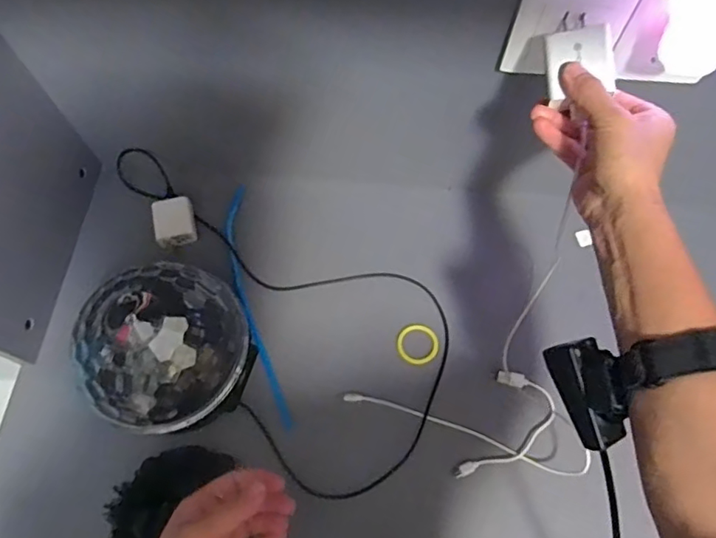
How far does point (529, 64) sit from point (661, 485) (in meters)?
0.335

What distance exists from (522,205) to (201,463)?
444mm

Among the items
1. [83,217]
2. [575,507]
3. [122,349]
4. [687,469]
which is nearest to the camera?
[687,469]

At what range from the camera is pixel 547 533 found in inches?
19.73

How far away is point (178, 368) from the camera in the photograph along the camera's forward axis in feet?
1.522

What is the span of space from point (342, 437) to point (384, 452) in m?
0.045

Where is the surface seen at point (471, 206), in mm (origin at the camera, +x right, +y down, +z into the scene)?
(138, -76, 656)

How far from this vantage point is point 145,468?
0.510 metres

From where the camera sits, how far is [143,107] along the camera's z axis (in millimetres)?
592

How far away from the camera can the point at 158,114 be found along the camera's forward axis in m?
0.598

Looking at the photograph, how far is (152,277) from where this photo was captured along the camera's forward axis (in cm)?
48.6

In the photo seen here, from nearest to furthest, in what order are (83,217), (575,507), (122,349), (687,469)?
(687,469)
(122,349)
(575,507)
(83,217)

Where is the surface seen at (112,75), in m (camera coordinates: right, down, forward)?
(-0.253, -0.200, 0.557)

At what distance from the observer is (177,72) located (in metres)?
0.552

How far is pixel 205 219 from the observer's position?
64.4 cm

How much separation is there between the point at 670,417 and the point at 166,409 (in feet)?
1.261

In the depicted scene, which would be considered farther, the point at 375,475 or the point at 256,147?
the point at 256,147

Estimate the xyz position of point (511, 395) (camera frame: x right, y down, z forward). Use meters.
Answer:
(0.158, 0.129, 0.555)

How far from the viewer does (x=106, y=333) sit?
0.451 meters

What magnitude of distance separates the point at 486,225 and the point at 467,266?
0.058 metres

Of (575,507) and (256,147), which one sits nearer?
(575,507)

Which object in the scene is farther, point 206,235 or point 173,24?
point 206,235

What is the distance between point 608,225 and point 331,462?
34.6 centimetres
